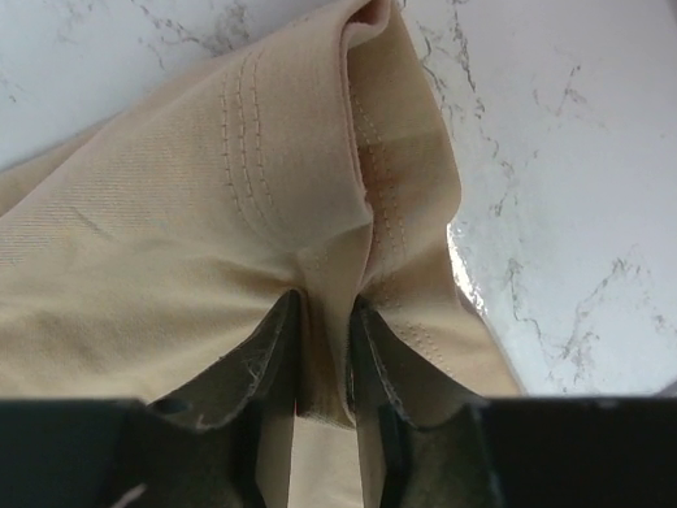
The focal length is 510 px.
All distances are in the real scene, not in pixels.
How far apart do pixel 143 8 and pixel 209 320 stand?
0.083 metres

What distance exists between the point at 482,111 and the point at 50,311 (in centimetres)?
13.4

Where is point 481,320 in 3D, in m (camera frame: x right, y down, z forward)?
(0.044, 0.020, 0.157)

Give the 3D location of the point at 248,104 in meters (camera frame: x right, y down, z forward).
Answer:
(-0.020, -0.033, 0.112)

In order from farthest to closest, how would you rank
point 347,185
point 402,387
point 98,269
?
point 98,269, point 347,185, point 402,387

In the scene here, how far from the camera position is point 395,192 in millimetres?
131

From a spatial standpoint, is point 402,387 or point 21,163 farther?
point 21,163

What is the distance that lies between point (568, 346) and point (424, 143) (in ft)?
0.272

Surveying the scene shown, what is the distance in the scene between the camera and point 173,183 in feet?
0.390

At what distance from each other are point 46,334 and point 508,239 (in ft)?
0.454

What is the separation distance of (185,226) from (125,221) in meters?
0.015

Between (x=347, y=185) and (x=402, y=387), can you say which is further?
(x=347, y=185)

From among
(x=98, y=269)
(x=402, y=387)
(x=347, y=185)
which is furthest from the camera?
(x=98, y=269)

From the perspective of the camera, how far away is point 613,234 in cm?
14.6

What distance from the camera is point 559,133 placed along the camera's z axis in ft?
0.443

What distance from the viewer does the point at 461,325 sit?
0.153m

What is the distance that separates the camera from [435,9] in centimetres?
12.3

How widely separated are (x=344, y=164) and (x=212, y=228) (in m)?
0.037

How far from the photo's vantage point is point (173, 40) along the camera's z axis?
125 mm

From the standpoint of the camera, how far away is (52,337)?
0.487 feet

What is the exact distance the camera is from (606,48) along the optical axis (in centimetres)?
12.7

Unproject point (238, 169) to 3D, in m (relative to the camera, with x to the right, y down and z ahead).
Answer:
(-0.023, -0.019, 0.115)

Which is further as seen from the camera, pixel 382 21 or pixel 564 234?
pixel 564 234
